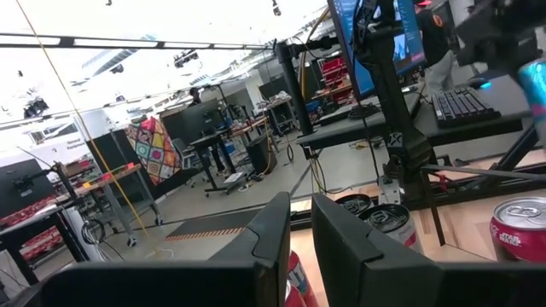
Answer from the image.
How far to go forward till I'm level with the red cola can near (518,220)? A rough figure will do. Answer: 12 centimetres
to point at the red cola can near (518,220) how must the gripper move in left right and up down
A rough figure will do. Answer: Right 21 centimetres; down 9 centimetres
